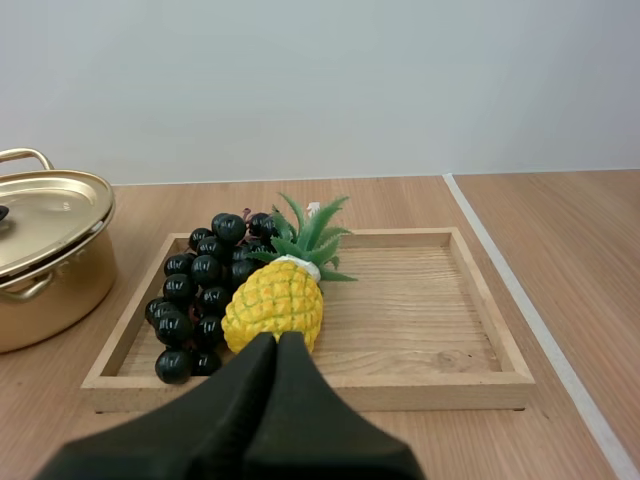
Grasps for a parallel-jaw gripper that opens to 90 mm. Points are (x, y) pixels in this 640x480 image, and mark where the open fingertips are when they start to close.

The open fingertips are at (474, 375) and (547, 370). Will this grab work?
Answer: No

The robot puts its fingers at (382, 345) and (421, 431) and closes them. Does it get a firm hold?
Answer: No

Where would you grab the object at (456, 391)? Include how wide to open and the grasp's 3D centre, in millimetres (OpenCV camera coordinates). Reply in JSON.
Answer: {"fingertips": [[458, 300], [500, 299]], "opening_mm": 31, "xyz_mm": [115, 42, 287]}

